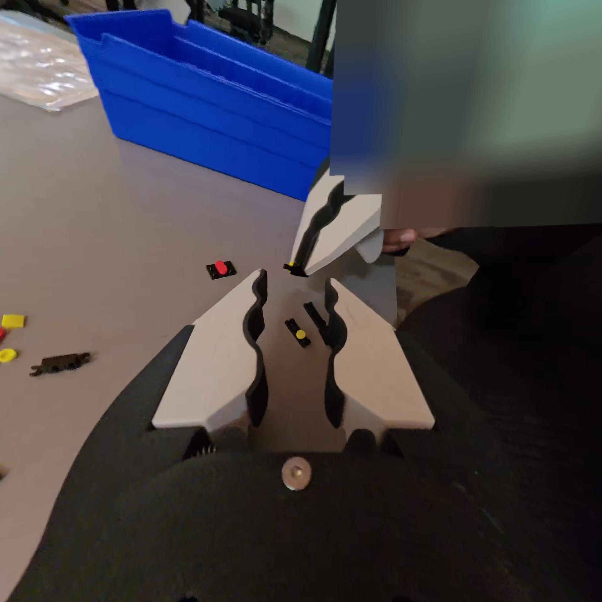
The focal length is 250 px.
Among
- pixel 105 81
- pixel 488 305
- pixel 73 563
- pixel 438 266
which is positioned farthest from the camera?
pixel 438 266

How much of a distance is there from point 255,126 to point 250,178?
6.5 centimetres

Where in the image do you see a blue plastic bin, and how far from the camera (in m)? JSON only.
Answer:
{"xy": [208, 107], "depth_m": 0.276}

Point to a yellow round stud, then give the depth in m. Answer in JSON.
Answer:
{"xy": [298, 334], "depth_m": 0.218}

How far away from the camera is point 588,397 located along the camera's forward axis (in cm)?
13.1

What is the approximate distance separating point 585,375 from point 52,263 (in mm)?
364

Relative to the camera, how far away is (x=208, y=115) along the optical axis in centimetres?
28.3

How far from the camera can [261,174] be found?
33.4 cm

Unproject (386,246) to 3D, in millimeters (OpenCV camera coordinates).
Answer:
(82, -52, 243)

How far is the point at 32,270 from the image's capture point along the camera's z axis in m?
0.191

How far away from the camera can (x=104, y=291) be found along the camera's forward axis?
0.198 m

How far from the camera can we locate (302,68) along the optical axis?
39.4cm

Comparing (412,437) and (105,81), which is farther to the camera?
(105,81)

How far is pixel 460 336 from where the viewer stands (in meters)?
0.227

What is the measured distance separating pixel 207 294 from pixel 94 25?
311mm

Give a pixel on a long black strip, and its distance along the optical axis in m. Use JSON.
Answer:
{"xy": [314, 314], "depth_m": 0.238}

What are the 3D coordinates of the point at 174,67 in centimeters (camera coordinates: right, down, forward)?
(-12.6, -23.2, 25.1)

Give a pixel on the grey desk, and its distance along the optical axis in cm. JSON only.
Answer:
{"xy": [146, 228], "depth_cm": 24.8}

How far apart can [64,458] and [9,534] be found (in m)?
0.031

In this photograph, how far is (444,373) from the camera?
0.251 feet

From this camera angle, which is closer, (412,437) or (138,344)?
(412,437)
